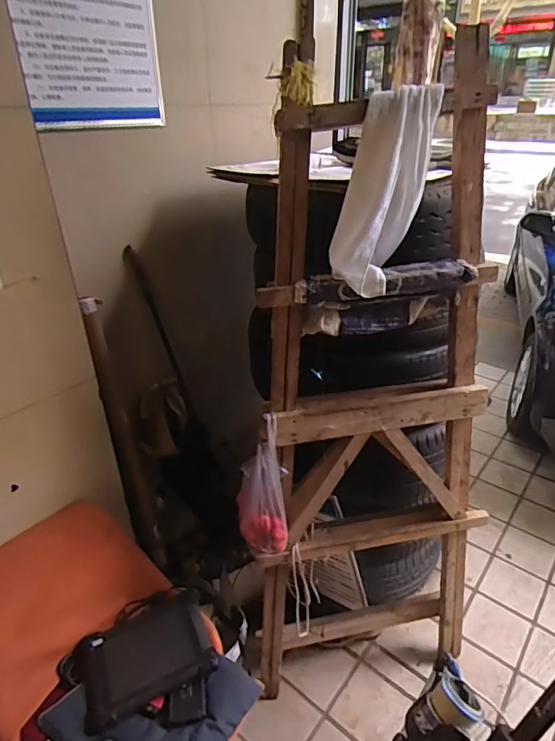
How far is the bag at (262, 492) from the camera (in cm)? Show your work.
Edges: (264, 414), (278, 554)
Physical size ≈ 36.0 cm
Size in the image = √((278 − 264)² + (554 − 414)²) = 141 px
Focal length ≈ 470 px
Distance from the camera = focal length × physical size / size in the image = 470 × 36.0 / 141 = 120.0 cm
